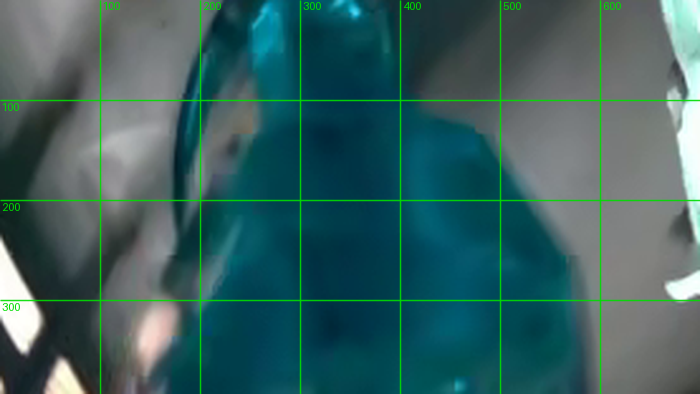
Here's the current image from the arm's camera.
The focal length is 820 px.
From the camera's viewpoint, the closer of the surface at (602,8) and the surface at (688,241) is the surface at (602,8).
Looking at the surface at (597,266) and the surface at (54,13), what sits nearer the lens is the surface at (54,13).
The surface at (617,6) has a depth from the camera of 18.1 centimeters.
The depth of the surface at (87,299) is 19.6 centimeters.
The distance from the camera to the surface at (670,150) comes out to 19.7 centimeters.
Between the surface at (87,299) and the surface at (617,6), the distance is 14.0 centimeters.
